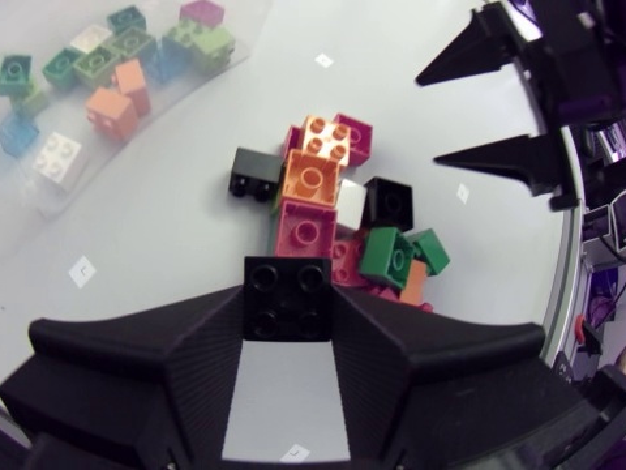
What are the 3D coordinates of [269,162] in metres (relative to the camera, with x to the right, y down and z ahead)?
(-0.027, -0.045, 0.180)

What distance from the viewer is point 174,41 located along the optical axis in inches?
5.08

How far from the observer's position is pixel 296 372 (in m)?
0.189

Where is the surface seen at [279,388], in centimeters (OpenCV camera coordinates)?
(-2.1, 10.5, 18.3)

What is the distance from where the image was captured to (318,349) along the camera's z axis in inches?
7.77

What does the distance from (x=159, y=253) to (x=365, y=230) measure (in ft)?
0.460

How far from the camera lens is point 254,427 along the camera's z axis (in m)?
0.170

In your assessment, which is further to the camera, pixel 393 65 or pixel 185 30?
pixel 393 65

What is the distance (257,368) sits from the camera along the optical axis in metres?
0.181

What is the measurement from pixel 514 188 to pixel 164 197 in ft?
1.295

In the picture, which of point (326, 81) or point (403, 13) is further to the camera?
point (403, 13)

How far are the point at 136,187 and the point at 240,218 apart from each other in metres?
0.079

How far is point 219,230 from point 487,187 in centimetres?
29.0

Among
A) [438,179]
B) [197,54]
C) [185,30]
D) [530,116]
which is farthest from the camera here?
[530,116]

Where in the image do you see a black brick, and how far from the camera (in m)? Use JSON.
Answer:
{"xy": [287, 299], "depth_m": 0.101}

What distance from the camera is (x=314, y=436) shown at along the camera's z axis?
0.597ft

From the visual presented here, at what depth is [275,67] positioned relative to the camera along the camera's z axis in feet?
0.781

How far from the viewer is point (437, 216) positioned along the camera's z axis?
25.9cm
